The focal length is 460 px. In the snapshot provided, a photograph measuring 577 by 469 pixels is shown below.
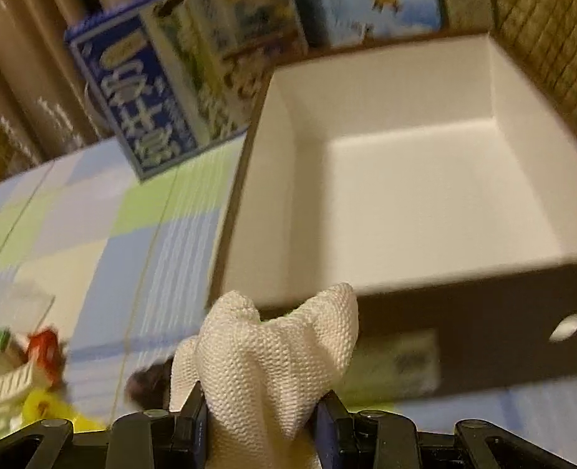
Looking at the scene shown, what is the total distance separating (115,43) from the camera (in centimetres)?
49.4

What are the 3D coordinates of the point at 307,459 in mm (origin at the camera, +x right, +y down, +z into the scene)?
(6, 63, 121)

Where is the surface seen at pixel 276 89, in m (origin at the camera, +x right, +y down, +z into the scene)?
(-0.011, -0.157, 0.489)

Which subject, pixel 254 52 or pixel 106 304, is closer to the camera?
pixel 106 304

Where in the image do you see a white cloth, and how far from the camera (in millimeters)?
(270, 400), 118 millimeters

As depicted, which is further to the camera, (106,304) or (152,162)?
(152,162)

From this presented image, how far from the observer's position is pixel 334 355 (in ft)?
0.43

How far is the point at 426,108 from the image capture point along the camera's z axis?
1.666 ft

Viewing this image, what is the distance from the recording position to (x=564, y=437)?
0.784 ft

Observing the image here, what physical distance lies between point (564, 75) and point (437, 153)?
14.21 inches

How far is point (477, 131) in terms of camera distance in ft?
1.64

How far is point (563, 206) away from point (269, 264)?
242mm

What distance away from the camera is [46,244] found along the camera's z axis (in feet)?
1.89

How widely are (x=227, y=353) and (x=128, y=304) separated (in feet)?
1.16

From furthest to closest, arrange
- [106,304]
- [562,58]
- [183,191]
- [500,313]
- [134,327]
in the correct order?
[562,58]
[183,191]
[106,304]
[134,327]
[500,313]

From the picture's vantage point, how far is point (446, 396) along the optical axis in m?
0.28

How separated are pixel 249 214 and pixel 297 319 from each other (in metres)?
0.20

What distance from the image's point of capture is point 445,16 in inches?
17.50
